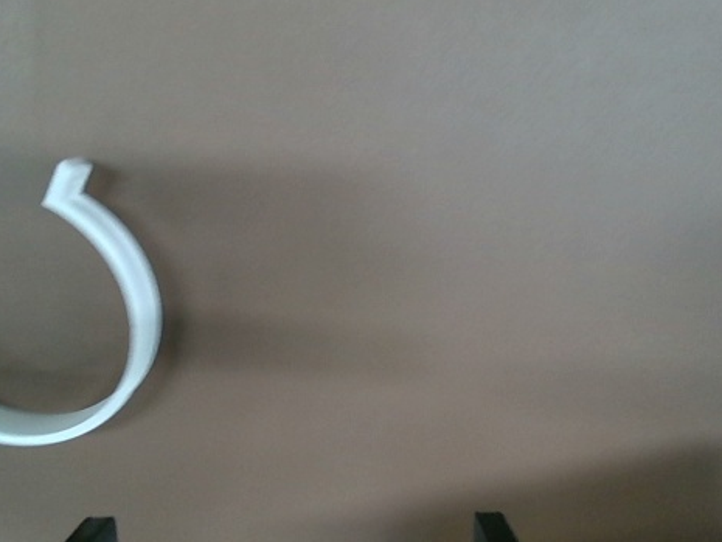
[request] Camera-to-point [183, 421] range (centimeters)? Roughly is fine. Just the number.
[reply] 37
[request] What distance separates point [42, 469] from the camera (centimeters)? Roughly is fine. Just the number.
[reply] 38
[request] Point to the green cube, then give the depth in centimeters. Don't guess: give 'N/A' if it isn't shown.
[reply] N/A
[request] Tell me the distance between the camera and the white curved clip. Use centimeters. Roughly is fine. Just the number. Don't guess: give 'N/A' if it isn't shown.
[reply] 33
